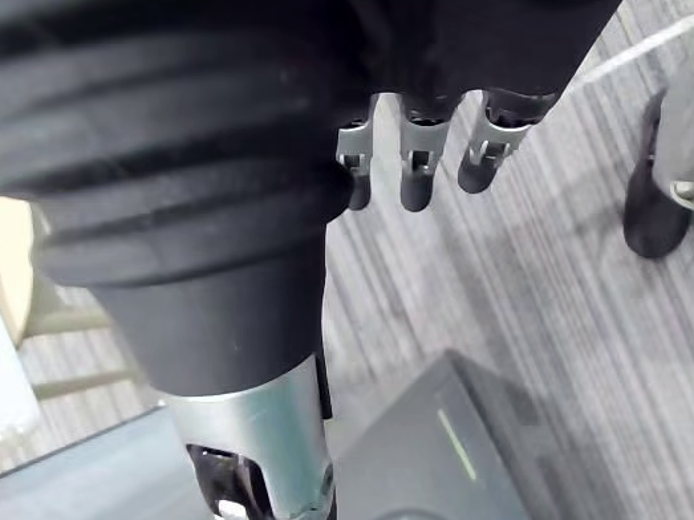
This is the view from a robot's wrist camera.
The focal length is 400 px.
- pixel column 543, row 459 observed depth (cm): 57
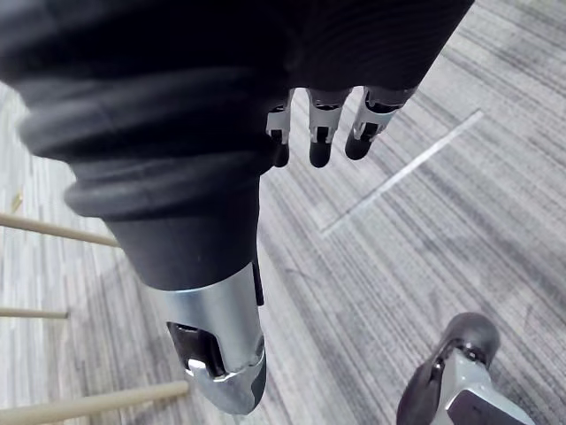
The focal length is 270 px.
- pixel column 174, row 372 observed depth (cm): 58
